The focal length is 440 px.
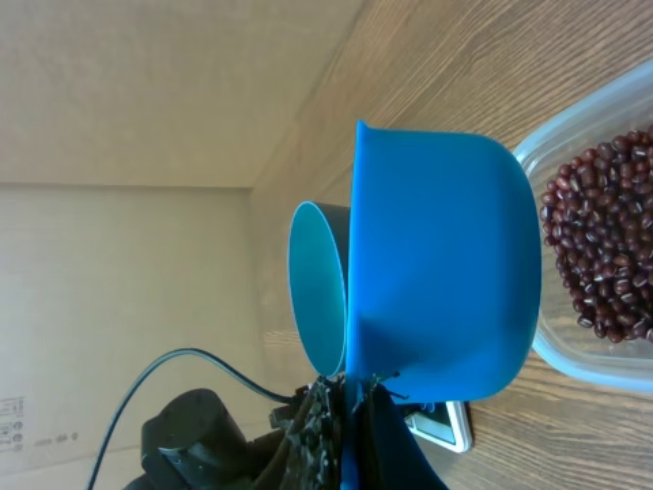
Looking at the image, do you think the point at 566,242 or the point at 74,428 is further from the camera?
the point at 74,428

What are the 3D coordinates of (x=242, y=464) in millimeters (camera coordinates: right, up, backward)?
(-70, -185, -378)

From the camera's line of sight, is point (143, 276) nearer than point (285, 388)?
No

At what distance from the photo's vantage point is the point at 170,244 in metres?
1.098

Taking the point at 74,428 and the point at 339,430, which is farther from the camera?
the point at 74,428

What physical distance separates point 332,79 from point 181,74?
0.205m

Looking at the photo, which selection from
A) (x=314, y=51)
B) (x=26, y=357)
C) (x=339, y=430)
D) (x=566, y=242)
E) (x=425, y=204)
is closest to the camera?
(x=339, y=430)

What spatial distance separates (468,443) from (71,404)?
95.6 centimetres

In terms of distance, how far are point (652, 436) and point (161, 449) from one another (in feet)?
1.074

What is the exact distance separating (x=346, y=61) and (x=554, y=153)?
421 mm

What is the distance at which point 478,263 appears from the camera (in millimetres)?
93

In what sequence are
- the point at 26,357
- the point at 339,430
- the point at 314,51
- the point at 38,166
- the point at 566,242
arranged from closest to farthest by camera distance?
the point at 339,430, the point at 566,242, the point at 314,51, the point at 38,166, the point at 26,357

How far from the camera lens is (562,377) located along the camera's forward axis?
0.897ft

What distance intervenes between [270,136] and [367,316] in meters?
0.797

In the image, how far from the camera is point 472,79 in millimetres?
338

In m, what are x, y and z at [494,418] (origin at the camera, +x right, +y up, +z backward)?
(0.134, -0.138, -0.339)

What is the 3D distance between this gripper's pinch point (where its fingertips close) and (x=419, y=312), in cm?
2.4

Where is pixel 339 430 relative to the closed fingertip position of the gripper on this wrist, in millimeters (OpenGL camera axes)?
(-5, 4, 23)

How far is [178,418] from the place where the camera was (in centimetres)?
36.0

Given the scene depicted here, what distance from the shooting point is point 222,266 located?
3.763 feet

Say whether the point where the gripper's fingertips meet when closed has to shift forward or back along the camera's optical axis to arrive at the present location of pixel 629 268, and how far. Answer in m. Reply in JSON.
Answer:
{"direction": "forward", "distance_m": 0.093}

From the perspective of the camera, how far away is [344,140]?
584 mm

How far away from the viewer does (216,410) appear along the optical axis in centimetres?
35.7

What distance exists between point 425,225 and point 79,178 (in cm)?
99.8

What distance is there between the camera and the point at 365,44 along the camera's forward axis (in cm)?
51.0

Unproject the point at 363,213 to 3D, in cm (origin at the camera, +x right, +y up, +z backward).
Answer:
(0.8, 0.7, -9.4)

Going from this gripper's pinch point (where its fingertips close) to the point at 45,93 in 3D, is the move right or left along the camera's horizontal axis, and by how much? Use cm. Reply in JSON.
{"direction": "left", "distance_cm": 38.7}
